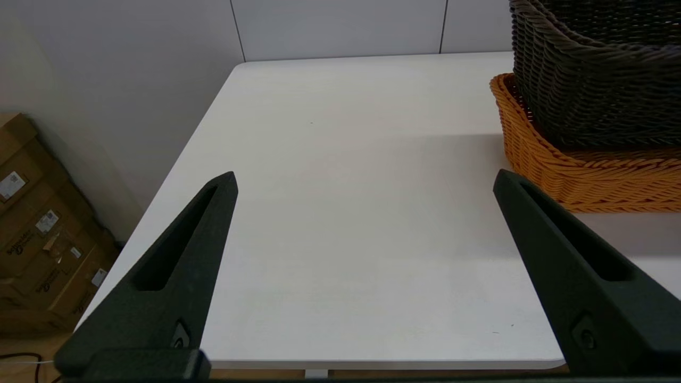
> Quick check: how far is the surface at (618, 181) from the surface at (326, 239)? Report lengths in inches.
About 11.2 inches.
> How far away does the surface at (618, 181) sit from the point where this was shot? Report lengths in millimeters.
Approximately 318 millimeters.
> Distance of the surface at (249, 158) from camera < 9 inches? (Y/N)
N.
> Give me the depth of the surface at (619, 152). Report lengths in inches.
That's 12.3 inches.
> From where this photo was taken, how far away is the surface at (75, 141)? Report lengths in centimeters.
Roughly 88.3 centimeters from the viewpoint.
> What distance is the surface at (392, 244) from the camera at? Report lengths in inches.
About 13.7 inches from the camera.
